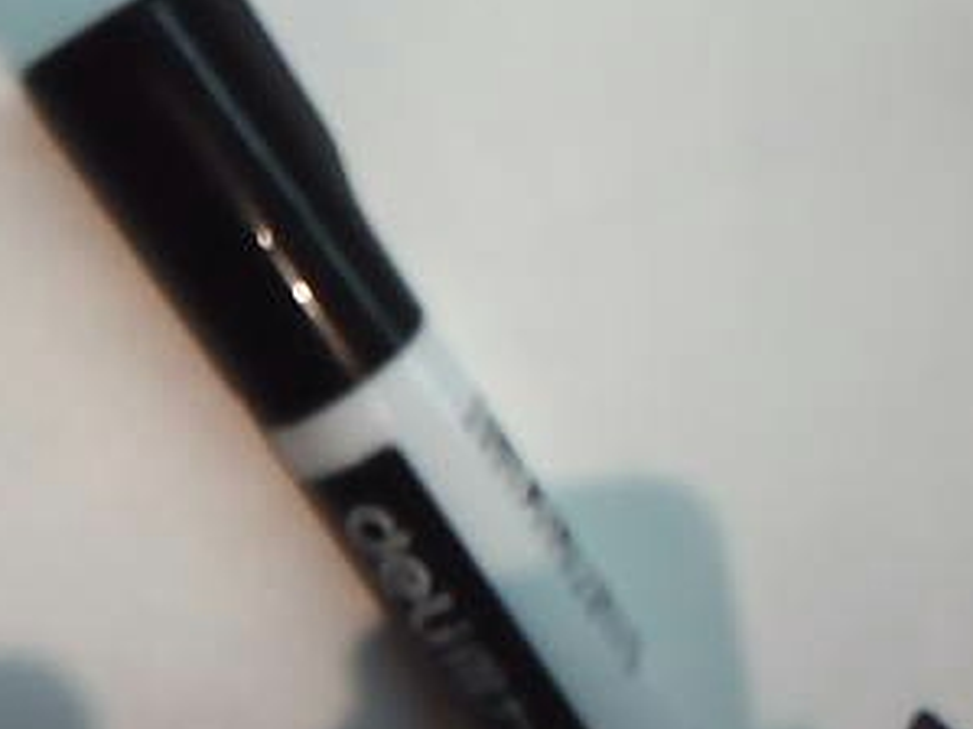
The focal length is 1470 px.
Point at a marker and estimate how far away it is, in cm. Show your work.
Pixel: (349, 470)
Opposite edges: (348, 555), (512, 450)
Size in the image = sqrt((512 - 348)^2 + (555 - 450)^2) = 195 px
Real size: about 1.4 cm
Distance from the camera = focal length * real size / size in the image = 1470 * 1.4 / 195 = 10.6 cm
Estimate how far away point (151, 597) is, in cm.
11.3
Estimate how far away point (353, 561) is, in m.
0.11
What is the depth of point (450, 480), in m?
0.11
